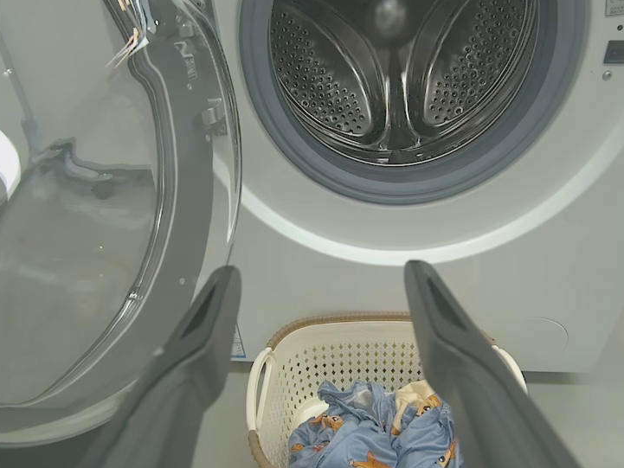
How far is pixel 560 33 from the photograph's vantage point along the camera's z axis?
37.1cm

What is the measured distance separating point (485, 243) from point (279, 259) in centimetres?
23.7

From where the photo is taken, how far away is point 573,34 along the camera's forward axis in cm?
37.1

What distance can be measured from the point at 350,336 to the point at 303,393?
9.9 cm

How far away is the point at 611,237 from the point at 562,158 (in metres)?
0.110

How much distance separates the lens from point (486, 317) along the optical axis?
0.534 m

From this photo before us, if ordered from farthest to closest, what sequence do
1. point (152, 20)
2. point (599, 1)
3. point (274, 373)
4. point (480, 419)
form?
point (274, 373) → point (599, 1) → point (152, 20) → point (480, 419)

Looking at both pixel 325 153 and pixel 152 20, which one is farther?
pixel 325 153

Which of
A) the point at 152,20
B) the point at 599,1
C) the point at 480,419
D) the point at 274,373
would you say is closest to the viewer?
the point at 480,419

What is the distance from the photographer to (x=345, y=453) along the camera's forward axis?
41.9 centimetres

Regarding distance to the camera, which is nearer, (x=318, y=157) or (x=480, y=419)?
(x=480, y=419)

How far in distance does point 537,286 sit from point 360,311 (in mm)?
213

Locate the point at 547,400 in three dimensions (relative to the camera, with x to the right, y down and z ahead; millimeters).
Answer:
(319, 227, 573)

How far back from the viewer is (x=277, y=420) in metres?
0.473

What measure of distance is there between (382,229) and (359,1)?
0.244 meters

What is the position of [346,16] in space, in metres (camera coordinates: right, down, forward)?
(0.035, -0.223, 0.428)

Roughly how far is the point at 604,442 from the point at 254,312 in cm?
46.9

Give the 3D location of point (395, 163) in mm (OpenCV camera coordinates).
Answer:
(97, -82, 490)

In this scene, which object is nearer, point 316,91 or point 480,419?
point 480,419

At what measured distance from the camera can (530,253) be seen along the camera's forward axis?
1.561 ft

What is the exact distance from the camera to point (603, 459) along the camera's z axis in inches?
19.81

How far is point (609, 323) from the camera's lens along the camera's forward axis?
530 millimetres

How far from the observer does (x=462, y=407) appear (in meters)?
0.080
